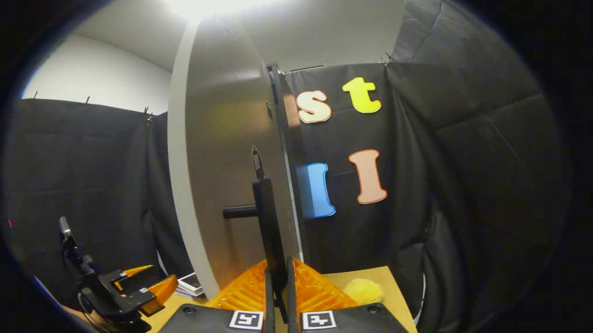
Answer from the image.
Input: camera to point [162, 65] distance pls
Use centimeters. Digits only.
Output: 145.2
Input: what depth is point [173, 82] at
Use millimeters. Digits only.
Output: 102
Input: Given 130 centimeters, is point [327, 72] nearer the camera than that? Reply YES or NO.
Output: YES
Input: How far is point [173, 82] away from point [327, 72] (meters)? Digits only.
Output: 1.160
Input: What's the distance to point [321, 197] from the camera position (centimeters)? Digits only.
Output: 90.5
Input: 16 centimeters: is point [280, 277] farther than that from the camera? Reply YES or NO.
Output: NO
